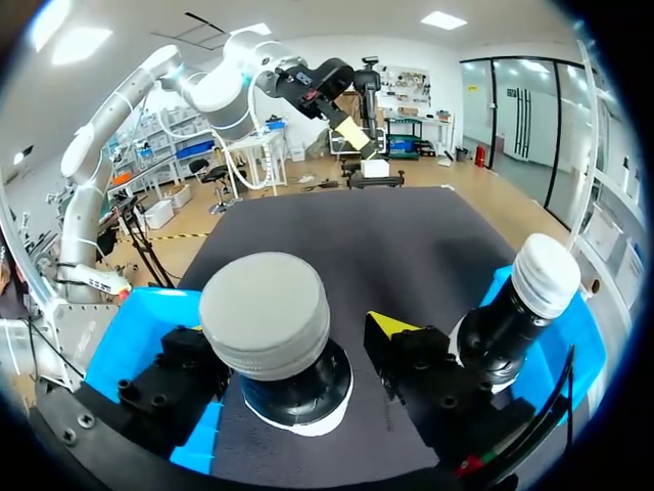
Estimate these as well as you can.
Guess how far point (158,224) is from the lens. Roughly is fine. About 2.16 m
Which of point (236,159) and point (465,164) is the camera farther from? Point (236,159)
Looking at this photo, is point (475,239) farther from the camera than point (291,83)? Yes
Say whether point (360,303) is located less than 0.1 m from the camera that shot this. No
